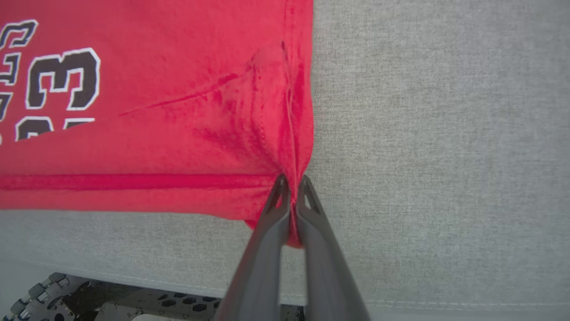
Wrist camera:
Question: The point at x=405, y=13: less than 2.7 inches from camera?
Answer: No.

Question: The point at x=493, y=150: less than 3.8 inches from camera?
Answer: No.

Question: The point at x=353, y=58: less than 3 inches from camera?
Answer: No.

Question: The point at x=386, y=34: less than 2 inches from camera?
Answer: No.

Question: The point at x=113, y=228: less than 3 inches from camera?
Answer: No.

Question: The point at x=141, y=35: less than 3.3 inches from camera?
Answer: No.

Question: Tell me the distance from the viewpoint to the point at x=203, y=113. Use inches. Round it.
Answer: 5 inches.

